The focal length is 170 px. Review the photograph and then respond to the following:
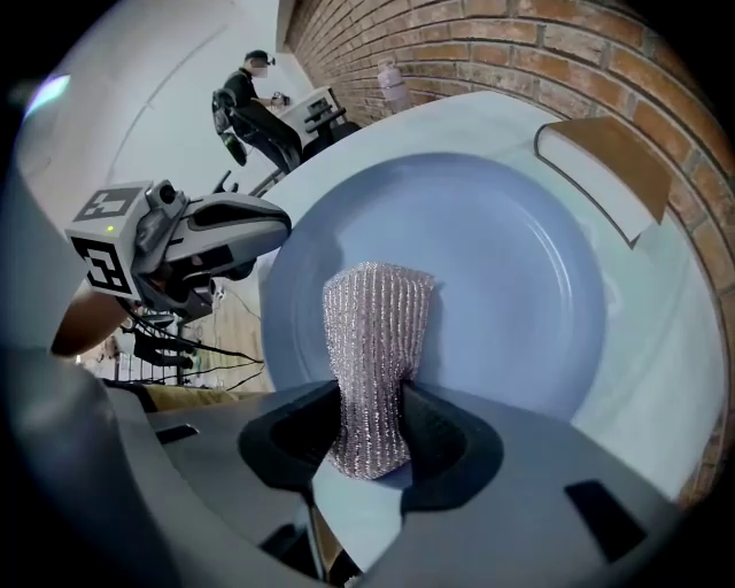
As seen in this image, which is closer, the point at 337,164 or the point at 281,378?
the point at 281,378

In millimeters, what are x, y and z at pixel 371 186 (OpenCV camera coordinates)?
(-1, -108, 158)

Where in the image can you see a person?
(248, 98)

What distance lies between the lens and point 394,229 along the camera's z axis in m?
0.15

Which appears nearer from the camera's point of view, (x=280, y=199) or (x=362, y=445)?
(x=362, y=445)

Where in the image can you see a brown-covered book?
[603,167]

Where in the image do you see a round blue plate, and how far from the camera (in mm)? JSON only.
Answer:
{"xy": [482, 253], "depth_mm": 118}

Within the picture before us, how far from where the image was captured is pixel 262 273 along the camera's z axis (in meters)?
0.21

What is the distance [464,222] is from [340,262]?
0.374 feet

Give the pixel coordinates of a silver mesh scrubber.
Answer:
(373, 327)

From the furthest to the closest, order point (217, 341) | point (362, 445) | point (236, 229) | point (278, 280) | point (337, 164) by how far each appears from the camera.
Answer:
1. point (217, 341)
2. point (337, 164)
3. point (278, 280)
4. point (236, 229)
5. point (362, 445)

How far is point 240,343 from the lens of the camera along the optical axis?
1232 mm

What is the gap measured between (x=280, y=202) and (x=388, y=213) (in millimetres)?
211

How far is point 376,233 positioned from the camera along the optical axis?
0.16m

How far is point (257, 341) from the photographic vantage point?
3.834ft

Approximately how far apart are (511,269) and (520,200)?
0.06 meters

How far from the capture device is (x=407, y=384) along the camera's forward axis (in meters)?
0.09

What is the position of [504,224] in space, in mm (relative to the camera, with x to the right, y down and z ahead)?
(104, -55, 112)

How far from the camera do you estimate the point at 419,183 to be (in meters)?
0.15

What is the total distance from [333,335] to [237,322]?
173.0cm

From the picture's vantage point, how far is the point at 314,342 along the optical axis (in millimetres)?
134
